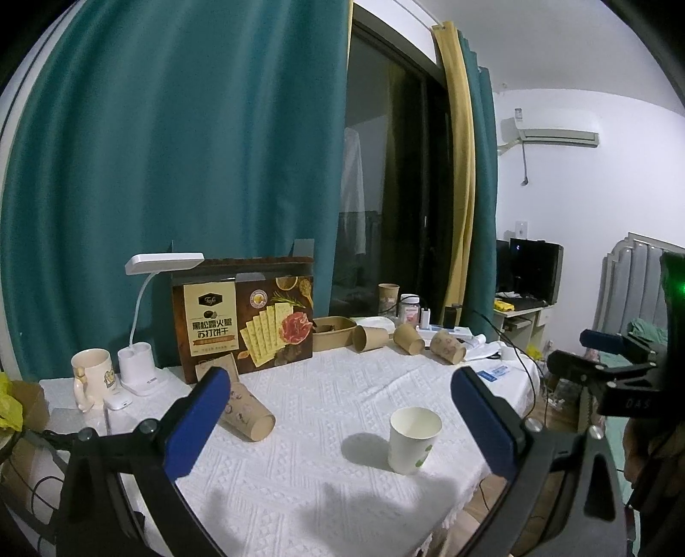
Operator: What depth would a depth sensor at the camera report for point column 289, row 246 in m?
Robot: That's 0.72 meters.
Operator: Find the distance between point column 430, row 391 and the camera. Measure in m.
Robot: The depth is 0.53 meters.
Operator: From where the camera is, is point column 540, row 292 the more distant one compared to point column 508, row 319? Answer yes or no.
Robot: Yes
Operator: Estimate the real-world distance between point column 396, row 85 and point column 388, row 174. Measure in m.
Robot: ~0.65 meters
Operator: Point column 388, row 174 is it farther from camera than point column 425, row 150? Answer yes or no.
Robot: Yes
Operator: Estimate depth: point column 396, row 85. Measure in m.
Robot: Its depth is about 1.28 meters.
